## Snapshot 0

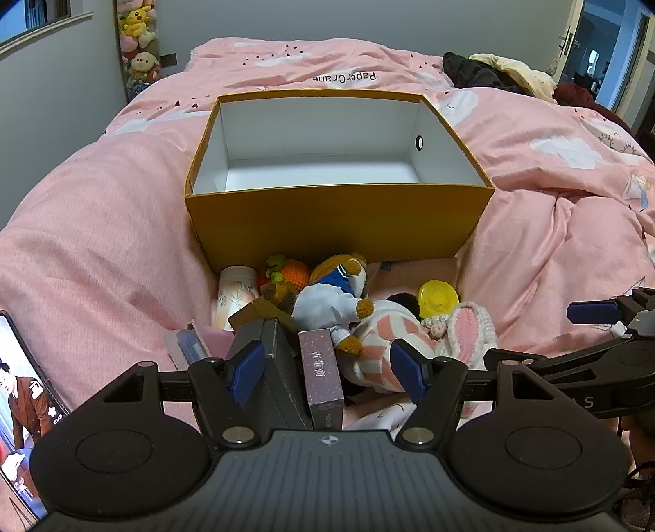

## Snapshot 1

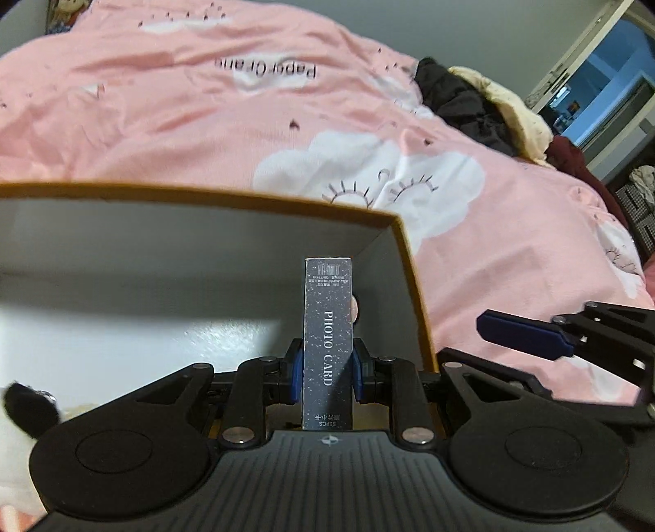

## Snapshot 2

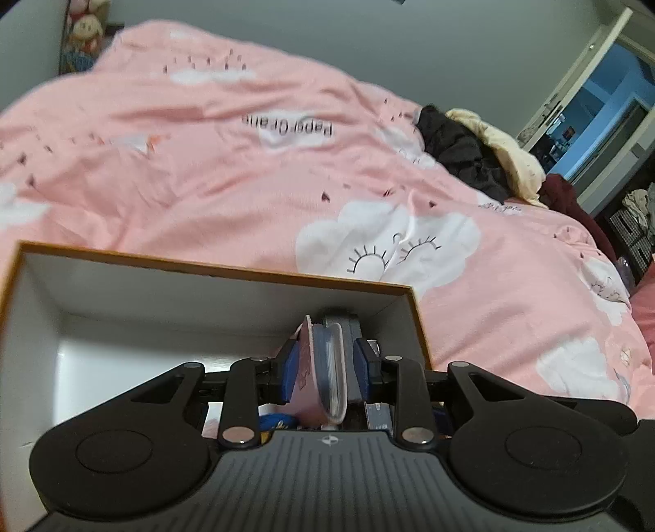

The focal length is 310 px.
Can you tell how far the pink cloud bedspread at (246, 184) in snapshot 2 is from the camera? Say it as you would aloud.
Three hundred twenty-nine millimetres
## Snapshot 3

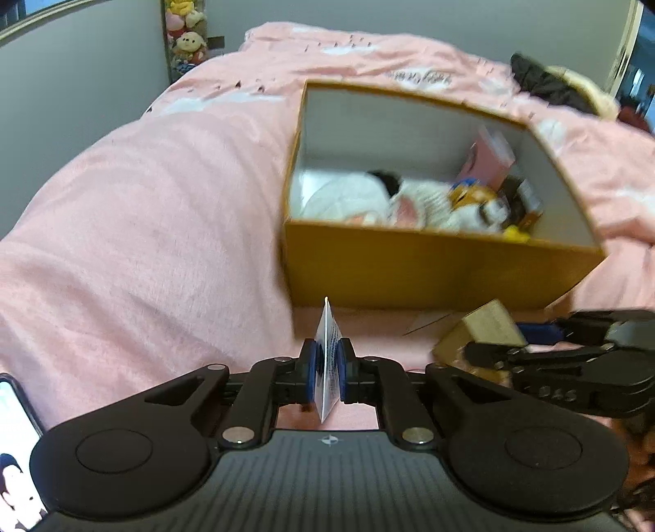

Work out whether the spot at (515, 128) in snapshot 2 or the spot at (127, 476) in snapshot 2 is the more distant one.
The spot at (515, 128) in snapshot 2
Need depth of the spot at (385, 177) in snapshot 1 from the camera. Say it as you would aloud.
Two hundred ninety-four millimetres
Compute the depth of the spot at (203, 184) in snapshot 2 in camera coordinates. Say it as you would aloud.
Three hundred ten millimetres
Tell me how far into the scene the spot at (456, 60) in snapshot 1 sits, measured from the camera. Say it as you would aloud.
One thousand four hundred twenty-six millimetres
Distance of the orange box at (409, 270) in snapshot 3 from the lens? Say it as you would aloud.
Two hundred twenty millimetres
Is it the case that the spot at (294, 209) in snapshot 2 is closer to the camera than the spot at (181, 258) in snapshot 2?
No
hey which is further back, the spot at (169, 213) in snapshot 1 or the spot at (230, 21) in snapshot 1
The spot at (230, 21) in snapshot 1
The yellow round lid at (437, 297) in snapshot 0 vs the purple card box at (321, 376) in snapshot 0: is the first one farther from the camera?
Yes
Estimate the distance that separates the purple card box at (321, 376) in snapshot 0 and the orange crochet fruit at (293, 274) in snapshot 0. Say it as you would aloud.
One hundred twenty-five millimetres
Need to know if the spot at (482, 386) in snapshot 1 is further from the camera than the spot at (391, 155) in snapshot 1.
No
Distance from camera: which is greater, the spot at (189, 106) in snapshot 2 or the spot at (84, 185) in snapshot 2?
The spot at (189, 106) in snapshot 2
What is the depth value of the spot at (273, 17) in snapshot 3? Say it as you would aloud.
One thousand three hundred sixty-one millimetres
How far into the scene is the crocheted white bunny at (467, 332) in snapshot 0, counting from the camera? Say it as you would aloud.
Two hundred twenty-nine millimetres
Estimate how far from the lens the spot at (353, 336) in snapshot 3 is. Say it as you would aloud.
Two hundred sixty-six millimetres
